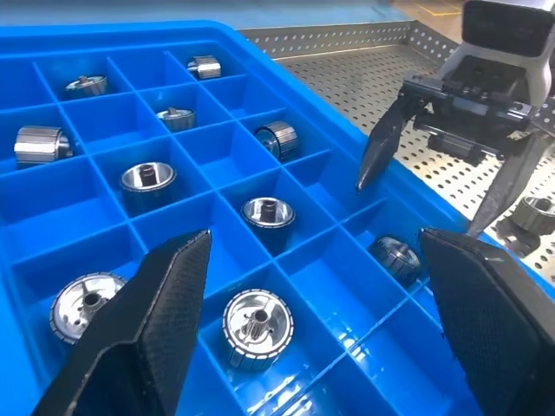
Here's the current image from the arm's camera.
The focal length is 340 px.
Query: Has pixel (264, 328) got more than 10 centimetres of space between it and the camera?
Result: Yes.
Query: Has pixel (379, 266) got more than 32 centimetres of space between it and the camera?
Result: No.
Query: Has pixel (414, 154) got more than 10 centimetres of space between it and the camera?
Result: Yes.
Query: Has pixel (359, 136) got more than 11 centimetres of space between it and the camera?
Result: Yes.
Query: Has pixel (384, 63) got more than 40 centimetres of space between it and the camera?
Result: Yes.
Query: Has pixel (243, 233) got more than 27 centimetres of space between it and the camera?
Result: No.
